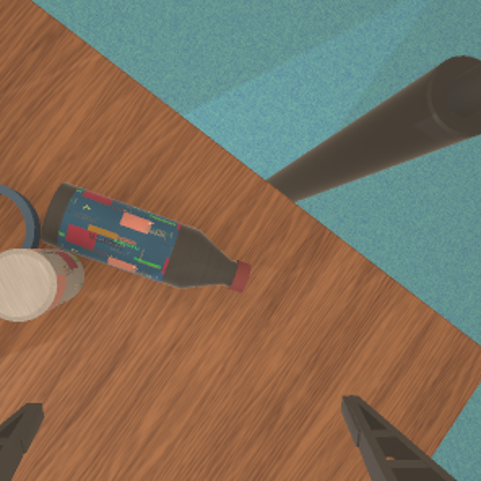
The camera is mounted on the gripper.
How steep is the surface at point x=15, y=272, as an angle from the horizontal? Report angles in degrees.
0
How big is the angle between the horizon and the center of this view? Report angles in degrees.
79
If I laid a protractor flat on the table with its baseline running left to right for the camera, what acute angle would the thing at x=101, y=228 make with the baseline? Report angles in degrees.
19
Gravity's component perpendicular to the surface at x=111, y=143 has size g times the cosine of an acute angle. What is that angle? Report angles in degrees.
0
